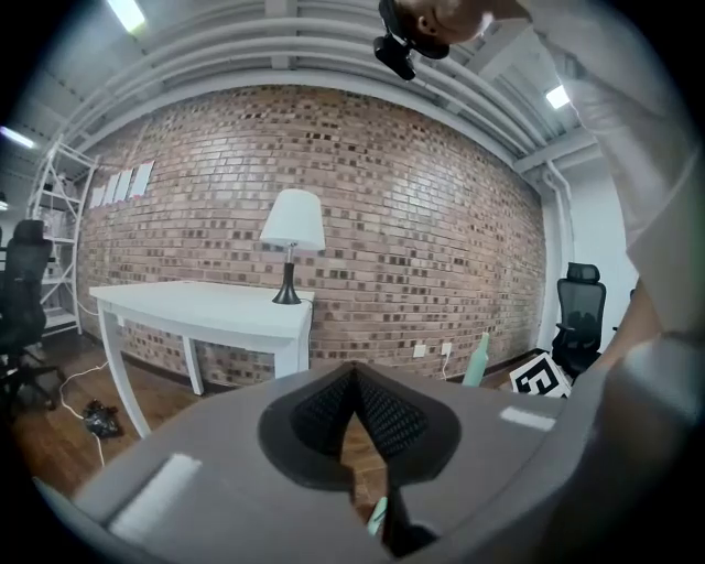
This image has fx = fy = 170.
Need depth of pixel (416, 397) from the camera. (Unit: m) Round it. About 0.06 metres
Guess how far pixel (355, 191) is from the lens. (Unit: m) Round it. About 0.95 metres
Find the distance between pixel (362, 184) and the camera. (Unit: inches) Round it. About 38 inches
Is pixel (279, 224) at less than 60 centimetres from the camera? Yep
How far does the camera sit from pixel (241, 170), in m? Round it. About 0.80 metres
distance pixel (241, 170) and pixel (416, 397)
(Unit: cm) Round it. About 127 centimetres
